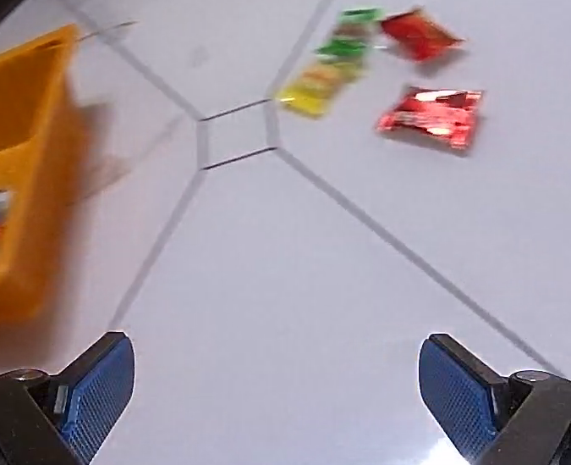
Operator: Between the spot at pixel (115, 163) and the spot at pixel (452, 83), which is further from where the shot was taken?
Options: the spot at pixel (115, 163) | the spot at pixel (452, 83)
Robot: the spot at pixel (115, 163)
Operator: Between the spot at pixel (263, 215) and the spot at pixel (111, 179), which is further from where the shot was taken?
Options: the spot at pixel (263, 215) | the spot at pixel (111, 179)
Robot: the spot at pixel (111, 179)
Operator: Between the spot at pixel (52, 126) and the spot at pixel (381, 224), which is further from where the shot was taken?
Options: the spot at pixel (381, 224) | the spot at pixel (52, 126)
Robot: the spot at pixel (52, 126)
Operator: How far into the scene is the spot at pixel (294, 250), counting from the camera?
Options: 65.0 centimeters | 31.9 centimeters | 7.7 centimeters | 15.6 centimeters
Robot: 31.9 centimeters
